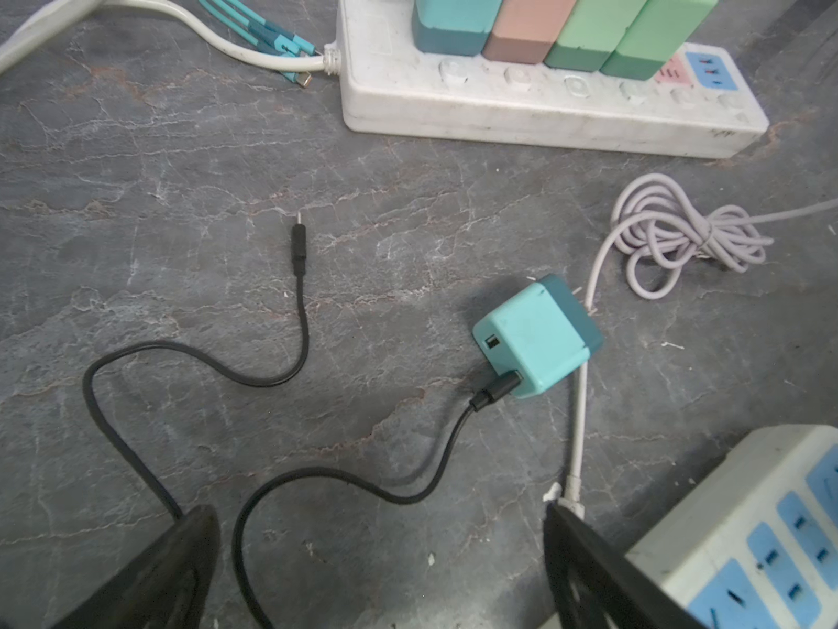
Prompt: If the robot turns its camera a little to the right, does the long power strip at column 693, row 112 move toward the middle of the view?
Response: yes

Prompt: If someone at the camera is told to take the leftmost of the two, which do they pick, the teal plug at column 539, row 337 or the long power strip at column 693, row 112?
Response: the teal plug

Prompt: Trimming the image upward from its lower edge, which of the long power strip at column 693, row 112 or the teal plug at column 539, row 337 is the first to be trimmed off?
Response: the teal plug

